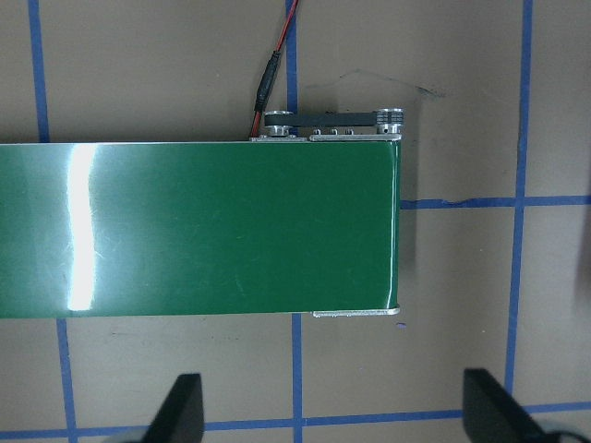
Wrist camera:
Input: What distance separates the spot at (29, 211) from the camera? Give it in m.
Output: The depth is 0.365 meters.
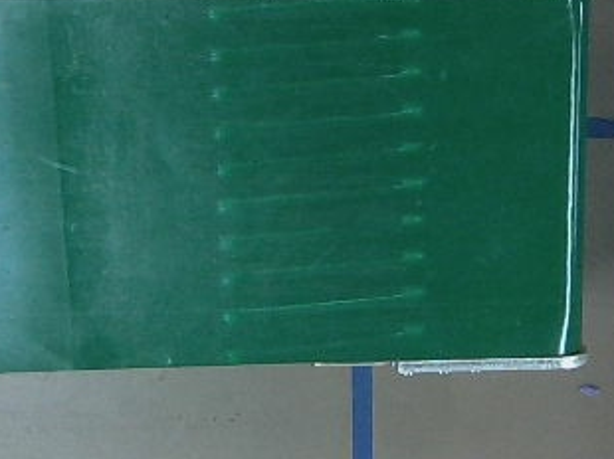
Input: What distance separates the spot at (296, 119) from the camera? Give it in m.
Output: The depth is 0.364 meters.
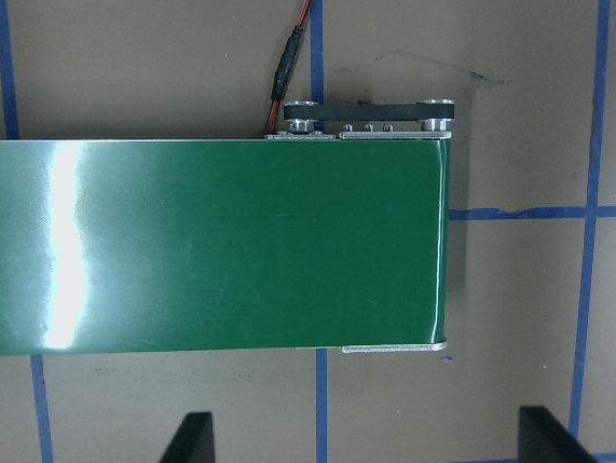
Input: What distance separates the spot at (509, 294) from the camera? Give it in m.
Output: The depth is 0.440 meters.
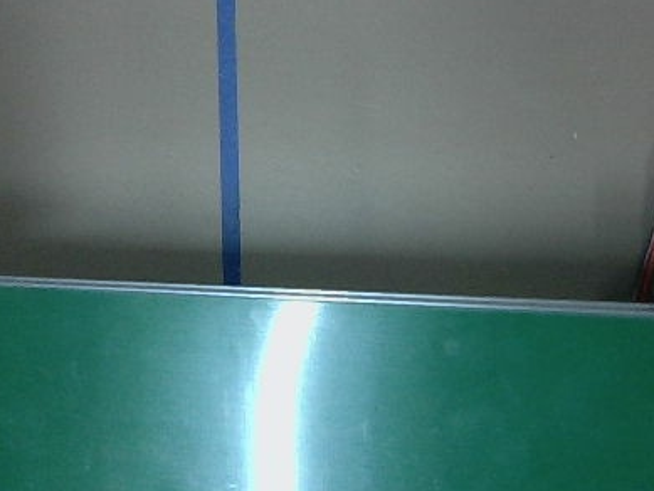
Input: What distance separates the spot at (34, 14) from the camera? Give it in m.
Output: The depth is 0.429 meters.
